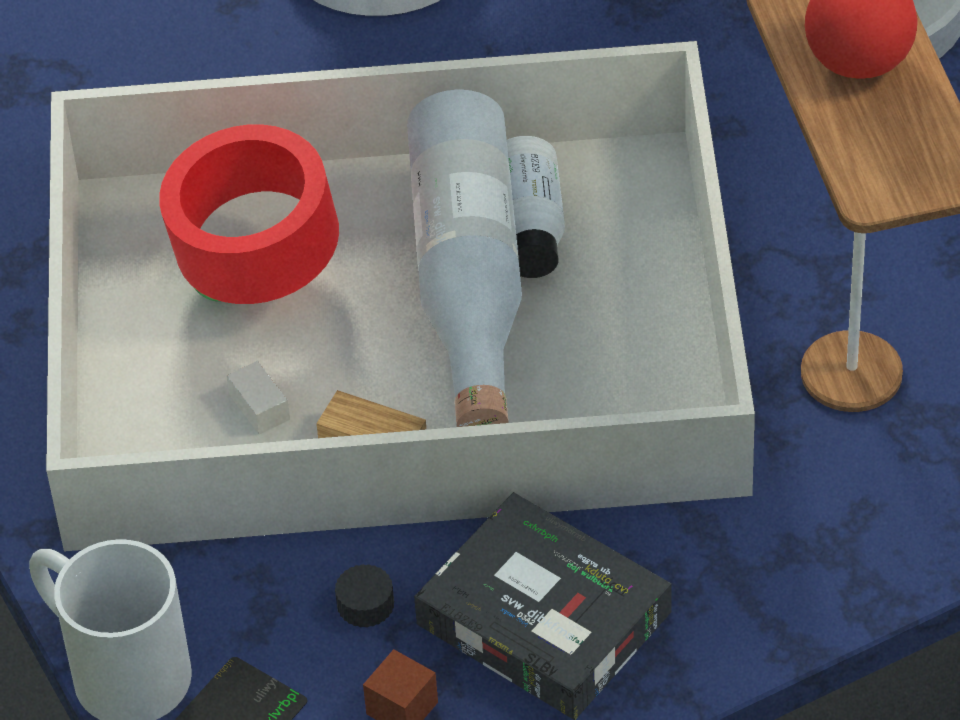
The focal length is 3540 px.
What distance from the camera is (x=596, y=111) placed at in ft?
7.28

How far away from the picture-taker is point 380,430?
6.770 ft

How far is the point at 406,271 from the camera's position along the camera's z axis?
7.125 ft

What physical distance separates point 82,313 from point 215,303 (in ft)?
0.27

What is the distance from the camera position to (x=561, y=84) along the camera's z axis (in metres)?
2.20

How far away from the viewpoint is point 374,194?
2215mm

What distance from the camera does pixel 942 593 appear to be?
2.00m

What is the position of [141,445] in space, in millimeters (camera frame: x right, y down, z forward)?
(-200, 51, 2091)

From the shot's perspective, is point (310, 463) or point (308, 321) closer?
point (310, 463)

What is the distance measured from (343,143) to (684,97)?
0.709 ft

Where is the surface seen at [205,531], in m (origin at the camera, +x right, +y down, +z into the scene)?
(-0.158, 0.099, 2.041)

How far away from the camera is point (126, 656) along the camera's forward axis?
1916 millimetres

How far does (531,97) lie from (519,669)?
16.43 inches

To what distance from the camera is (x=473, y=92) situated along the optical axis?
2.15m

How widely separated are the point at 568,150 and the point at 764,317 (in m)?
0.18

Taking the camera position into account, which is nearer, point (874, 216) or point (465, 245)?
point (874, 216)

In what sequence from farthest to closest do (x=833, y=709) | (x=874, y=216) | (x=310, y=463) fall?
(x=833, y=709), (x=310, y=463), (x=874, y=216)

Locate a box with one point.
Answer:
[543, 605]

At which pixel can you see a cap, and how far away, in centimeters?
[364,595], 199.7 centimeters
